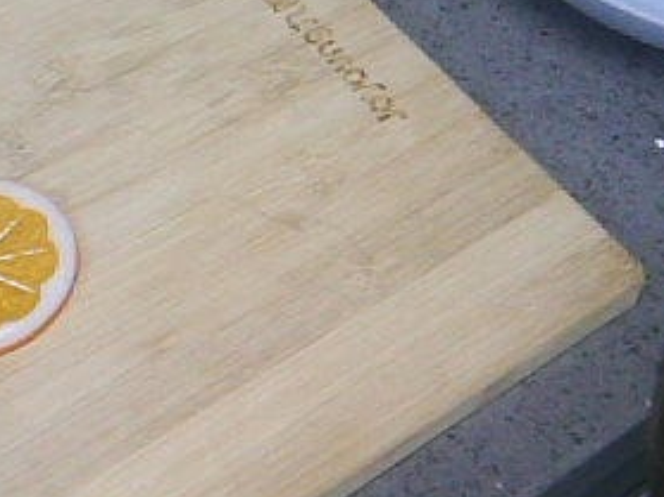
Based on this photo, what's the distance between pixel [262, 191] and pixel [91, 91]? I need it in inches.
2.6 inches
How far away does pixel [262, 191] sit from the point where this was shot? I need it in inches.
13.6 inches
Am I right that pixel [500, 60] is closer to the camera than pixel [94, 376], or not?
No
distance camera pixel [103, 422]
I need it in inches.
11.9 inches
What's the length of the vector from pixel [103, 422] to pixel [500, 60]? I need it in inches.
7.2 inches
